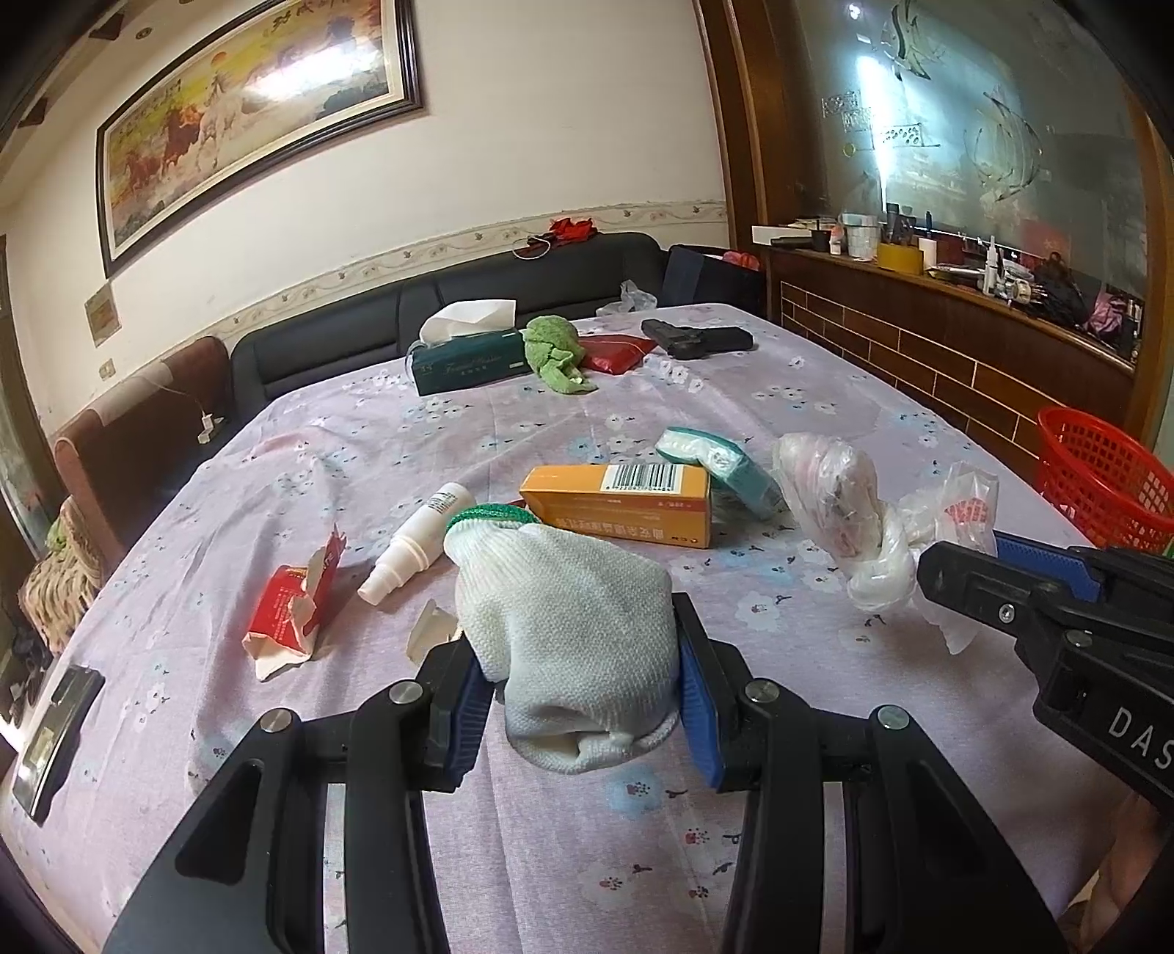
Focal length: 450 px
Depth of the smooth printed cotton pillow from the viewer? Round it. smooth printed cotton pillow not found
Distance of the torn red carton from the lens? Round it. 0.19 m
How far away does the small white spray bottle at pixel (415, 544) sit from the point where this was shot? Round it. 0.25 m
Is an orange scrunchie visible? nope
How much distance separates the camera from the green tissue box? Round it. 0.52 m
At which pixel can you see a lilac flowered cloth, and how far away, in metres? (514, 845), 0.13 m
